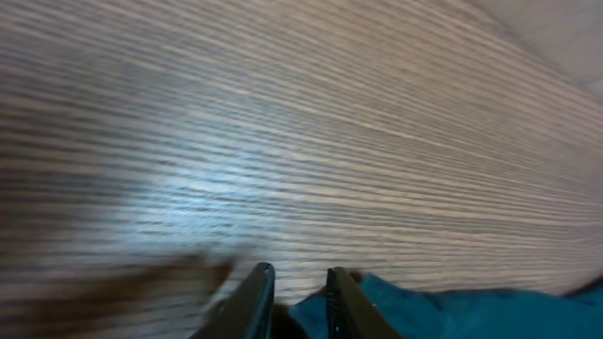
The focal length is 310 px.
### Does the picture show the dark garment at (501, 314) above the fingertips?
No.

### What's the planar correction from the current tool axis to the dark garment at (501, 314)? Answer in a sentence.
I'd say 138 mm right and 109 mm down.

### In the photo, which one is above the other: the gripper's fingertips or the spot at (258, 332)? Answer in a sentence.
In the photo, the gripper's fingertips are above the spot at (258, 332).

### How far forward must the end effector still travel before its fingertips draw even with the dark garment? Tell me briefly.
The dark garment: 74 mm.

